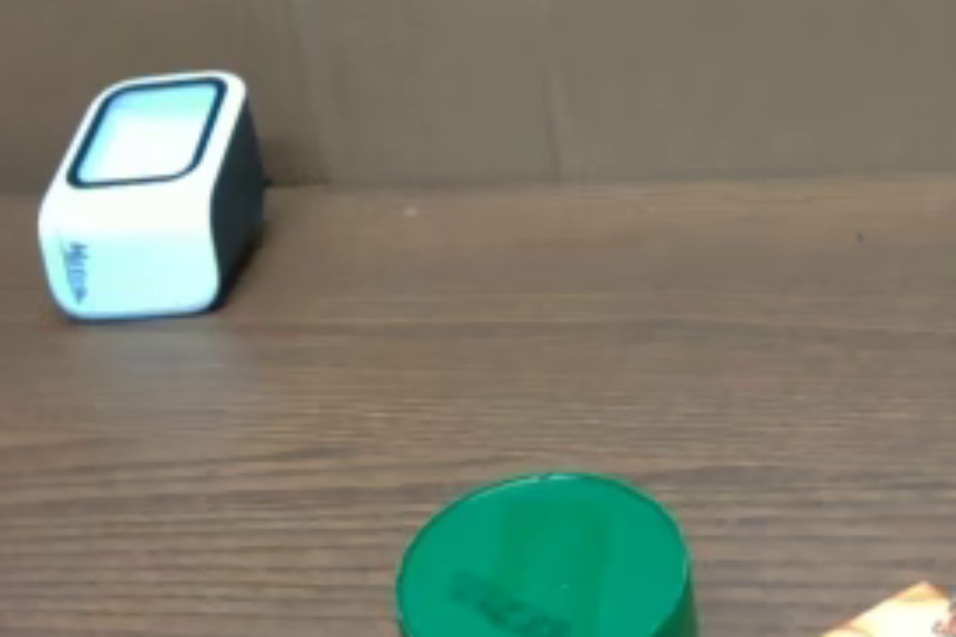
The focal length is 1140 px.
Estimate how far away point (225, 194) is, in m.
0.576
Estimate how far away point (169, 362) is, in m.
0.529
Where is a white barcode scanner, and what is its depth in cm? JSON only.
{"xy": [148, 215], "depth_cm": 55.0}
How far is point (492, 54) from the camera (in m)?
0.643
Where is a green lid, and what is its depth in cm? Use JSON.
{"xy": [548, 607], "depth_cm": 24.1}
